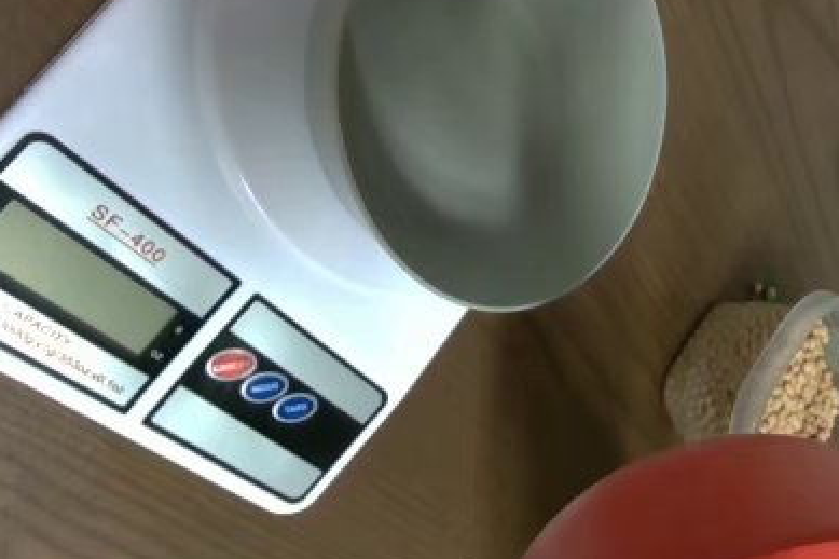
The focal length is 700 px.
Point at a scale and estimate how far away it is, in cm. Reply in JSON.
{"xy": [139, 253], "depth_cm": 20.4}
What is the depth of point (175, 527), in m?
0.26
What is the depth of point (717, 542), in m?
0.07
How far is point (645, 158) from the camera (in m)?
0.23
